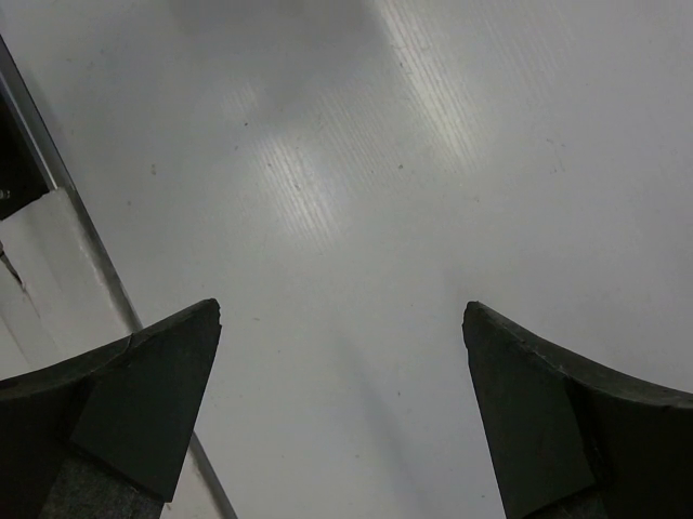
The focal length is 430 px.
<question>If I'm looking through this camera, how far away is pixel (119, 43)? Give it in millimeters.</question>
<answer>Relative to the camera, pixel (119, 43) sits at a depth of 379 millimeters.</answer>
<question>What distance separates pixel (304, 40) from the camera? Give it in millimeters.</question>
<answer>The distance between the lens and pixel (304, 40) is 342 millimeters.</answer>
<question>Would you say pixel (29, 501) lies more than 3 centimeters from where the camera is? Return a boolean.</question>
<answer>true</answer>
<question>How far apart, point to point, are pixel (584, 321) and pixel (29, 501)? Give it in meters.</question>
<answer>The estimated distance from pixel (29, 501) to pixel (584, 321) is 0.332 meters.</answer>
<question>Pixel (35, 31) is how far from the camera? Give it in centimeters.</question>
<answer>The depth of pixel (35, 31) is 39.8 centimeters.</answer>
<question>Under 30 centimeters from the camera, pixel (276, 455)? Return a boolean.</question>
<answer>false</answer>
